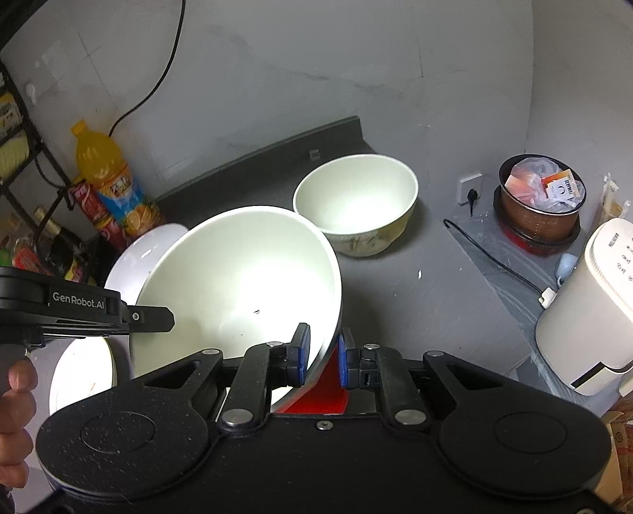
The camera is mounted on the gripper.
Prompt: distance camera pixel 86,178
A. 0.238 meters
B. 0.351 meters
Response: B

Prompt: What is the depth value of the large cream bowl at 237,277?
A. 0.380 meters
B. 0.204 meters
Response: B

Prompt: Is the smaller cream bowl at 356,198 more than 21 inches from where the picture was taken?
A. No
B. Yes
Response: A

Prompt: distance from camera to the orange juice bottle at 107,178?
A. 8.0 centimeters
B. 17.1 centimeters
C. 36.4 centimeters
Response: C

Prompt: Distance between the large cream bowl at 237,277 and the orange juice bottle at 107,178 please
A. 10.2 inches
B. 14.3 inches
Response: B

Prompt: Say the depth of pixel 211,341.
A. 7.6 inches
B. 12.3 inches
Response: A

